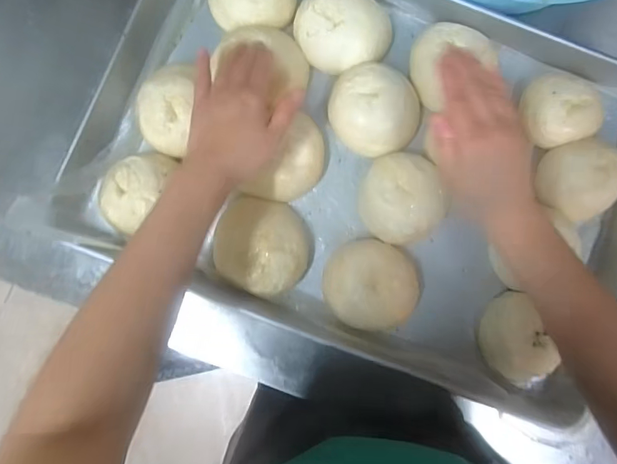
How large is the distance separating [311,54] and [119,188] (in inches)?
9.91

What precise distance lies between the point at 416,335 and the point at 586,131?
0.299 metres

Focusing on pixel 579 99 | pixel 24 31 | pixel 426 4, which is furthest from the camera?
pixel 24 31

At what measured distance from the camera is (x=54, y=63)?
0.751 metres

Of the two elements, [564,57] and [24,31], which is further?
[24,31]

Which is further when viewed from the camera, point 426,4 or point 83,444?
point 426,4

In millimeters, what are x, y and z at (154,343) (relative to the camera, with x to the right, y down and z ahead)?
(-115, 82, 370)

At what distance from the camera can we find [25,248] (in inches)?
21.33

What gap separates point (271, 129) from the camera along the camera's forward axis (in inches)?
16.31

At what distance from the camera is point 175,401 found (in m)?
1.477

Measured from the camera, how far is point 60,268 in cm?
54.6

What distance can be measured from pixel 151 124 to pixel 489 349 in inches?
17.12

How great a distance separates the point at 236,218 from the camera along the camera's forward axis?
1.661 feet

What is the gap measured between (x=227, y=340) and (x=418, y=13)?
3.982 feet

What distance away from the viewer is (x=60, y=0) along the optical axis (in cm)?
68.5

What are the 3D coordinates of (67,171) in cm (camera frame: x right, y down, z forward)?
(-24.6, -6.6, 49.3)

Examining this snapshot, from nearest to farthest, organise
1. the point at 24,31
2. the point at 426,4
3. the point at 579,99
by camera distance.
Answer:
the point at 579,99, the point at 426,4, the point at 24,31

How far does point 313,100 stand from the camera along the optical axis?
1.687ft

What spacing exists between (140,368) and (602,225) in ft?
1.622

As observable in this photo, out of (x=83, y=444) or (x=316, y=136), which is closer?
(x=83, y=444)

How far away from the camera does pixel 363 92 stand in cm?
46.3

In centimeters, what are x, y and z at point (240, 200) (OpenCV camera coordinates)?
(-7.3, -3.8, 51.1)

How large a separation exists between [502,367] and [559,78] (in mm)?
328
